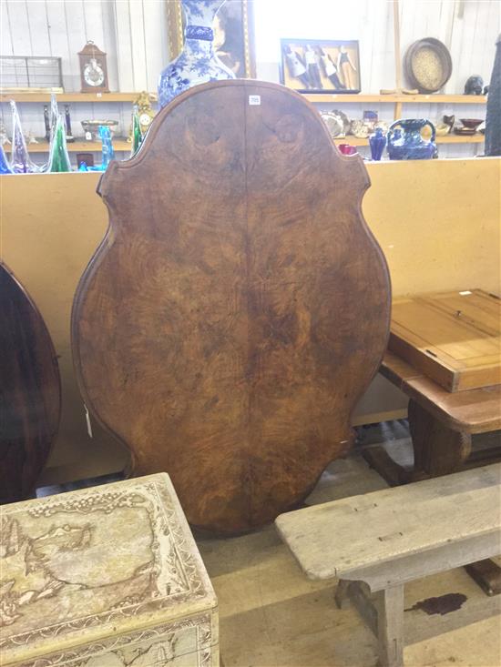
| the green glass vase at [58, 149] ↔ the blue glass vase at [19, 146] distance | 18 centimeters |
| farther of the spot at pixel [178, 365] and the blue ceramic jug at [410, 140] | The blue ceramic jug at [410, 140] |
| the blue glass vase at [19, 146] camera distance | 301 centimeters |
